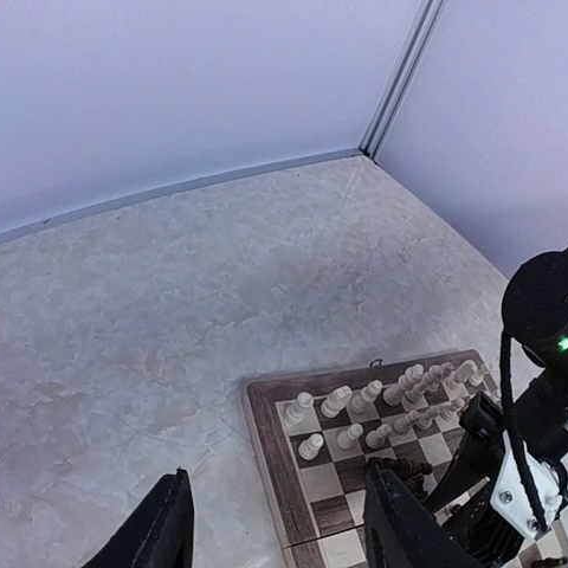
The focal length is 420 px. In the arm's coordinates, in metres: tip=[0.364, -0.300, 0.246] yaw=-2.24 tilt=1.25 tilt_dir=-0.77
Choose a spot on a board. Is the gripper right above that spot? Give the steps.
Board: pixel (316, 496)
Spot straight below the gripper: below the picture
Error right in the picture: about 0.090 m
Error up in the picture: about 0.062 m
Picture right, in the arm's axes = (cos(yaw), sin(yaw)) = (cos(-2.24), sin(-2.24)) = (-0.620, -0.784)
Picture up, in the arm's axes = (-sin(yaw), cos(yaw)) = (0.784, -0.620)
Move = error right * picture right + error up * picture up = 0.090 * (-0.620, -0.784) + 0.062 * (0.784, -0.620) = (-0.007, -0.109) m
Target = tip + move = (0.364, -0.300) + (-0.007, -0.109) = (0.357, -0.409) m
Distance to move = sqrt((-0.007)^2 + (-0.109)^2) = 0.109 m
Lined up (within 0.02 m)? 0.109 >= 0.02, so no
